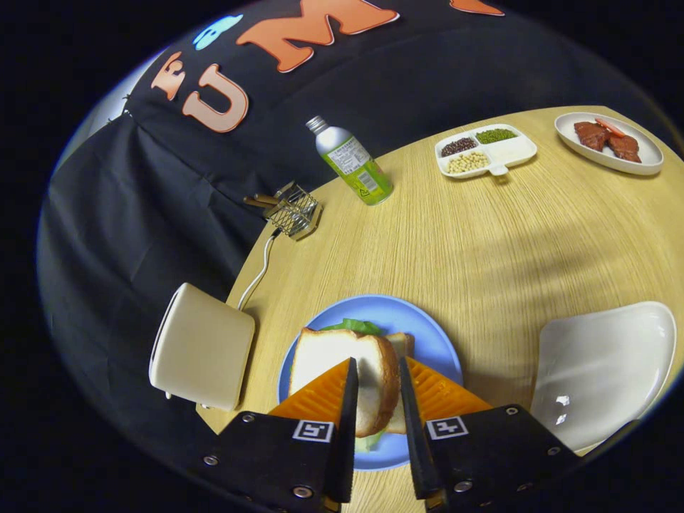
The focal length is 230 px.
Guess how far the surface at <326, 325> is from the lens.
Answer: 25.5 cm
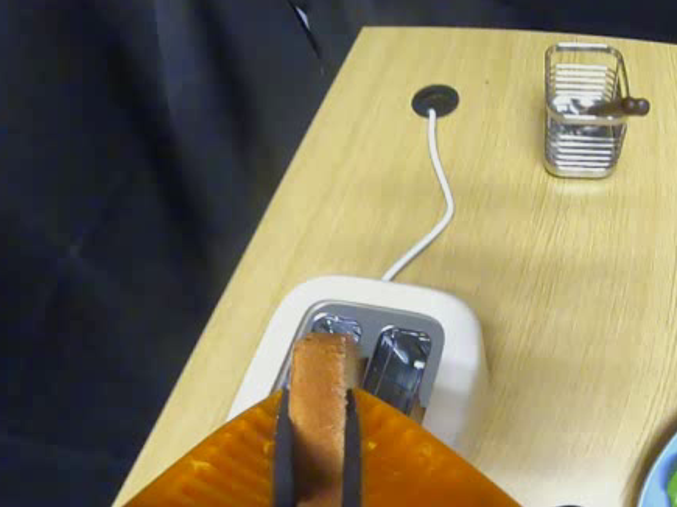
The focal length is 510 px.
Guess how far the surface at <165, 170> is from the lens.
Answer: 83.6 cm
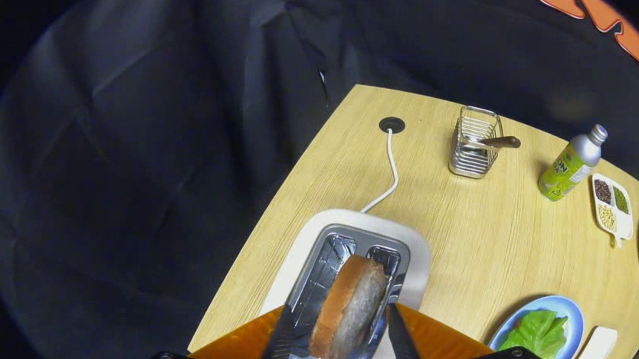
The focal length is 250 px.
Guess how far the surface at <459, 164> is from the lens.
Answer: 38.9 cm
